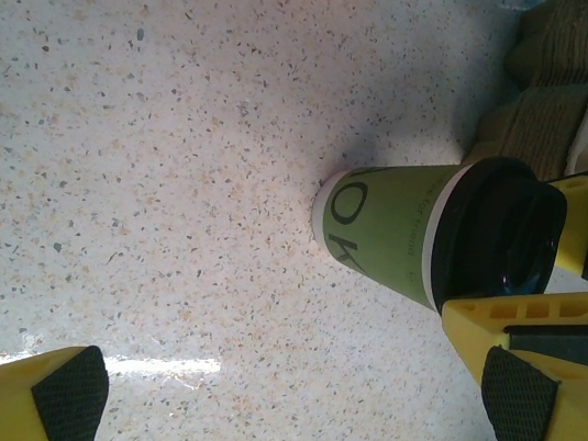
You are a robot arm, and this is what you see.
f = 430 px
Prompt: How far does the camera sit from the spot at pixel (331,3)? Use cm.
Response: 25.8 cm

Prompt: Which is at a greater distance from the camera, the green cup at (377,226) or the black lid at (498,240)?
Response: the green cup

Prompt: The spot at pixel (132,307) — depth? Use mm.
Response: 218 mm

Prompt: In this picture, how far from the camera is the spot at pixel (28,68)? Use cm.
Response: 17.3 cm

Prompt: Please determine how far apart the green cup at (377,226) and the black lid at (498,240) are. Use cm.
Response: 6.3 cm

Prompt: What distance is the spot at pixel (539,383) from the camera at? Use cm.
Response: 7.4 cm

